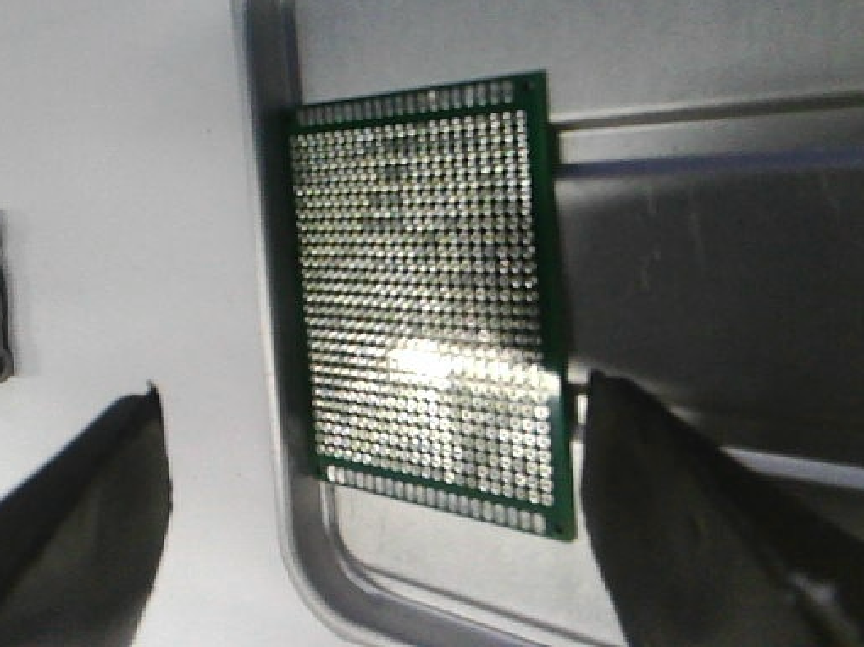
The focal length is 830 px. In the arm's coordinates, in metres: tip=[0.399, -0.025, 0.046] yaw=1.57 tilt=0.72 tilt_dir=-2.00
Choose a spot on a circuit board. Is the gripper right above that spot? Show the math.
Circuit board: pixel (427, 227)
Where the gripper would land: (510, 388)
Offset right in the picture ~ -0.016 m
Offset up in the picture ~ 0.027 m
Picture right, in the arm's axes = (cos(yaw), sin(yaw)) = (cos(1.57), sin(1.57)) = (0.001, 1.000)
Picture up, in the arm's axes = (-sin(yaw), cos(yaw)) = (-1.000, 0.001)
Move = offset right * picture right + offset up * picture up = -0.016 * (0.001, 1.000) + 0.027 * (-1.000, 0.001) = (-0.027, -0.016) m
Goal = tip + move = (0.399, -0.025) + (-0.027, -0.016) = (0.372, -0.041) m
Distance to move = sqrt((-0.027)**2 + (-0.016)**2) = 0.031 m
Lined up (within 0.02 m)? 0.031 >= 0.02, so no
